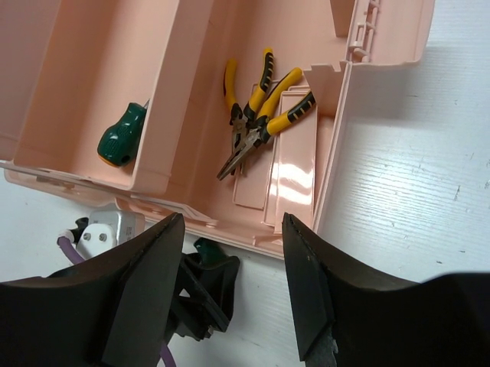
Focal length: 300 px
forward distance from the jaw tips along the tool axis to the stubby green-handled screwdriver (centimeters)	11.8
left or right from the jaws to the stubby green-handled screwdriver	left
